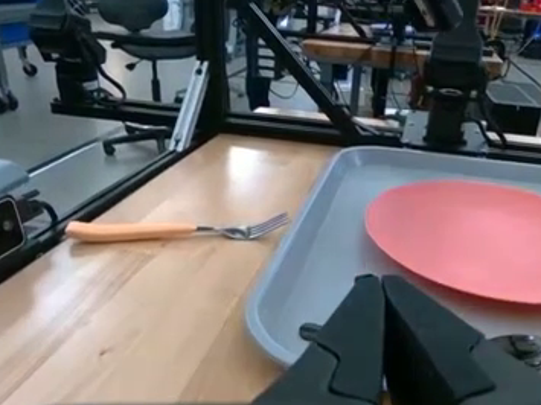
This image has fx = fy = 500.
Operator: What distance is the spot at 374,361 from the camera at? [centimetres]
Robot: 6.5
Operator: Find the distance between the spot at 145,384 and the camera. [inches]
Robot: 12.2
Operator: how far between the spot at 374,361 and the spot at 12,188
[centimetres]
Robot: 47.0
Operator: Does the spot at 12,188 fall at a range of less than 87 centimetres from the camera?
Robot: yes
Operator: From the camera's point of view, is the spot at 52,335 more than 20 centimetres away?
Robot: yes
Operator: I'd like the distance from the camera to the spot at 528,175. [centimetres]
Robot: 61.8
